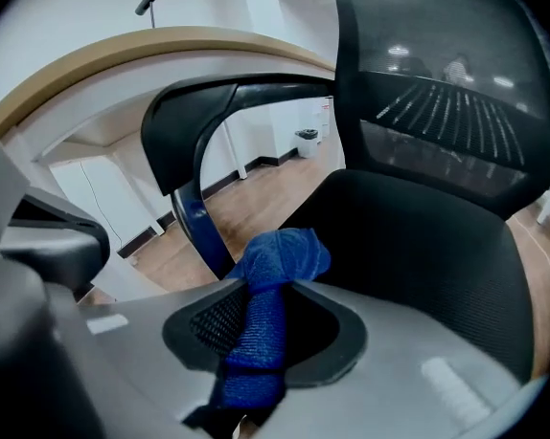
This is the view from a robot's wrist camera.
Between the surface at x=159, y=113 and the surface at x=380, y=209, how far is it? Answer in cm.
Around 32.3 centimeters, point to point.
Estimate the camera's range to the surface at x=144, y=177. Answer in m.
Roughly 0.762 meters.
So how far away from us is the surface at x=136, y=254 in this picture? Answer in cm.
85.0 centimeters, roughly.
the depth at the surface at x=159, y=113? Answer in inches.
Depth: 2.6 inches.
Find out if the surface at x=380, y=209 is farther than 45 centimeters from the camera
no
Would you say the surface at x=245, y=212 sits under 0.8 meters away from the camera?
no
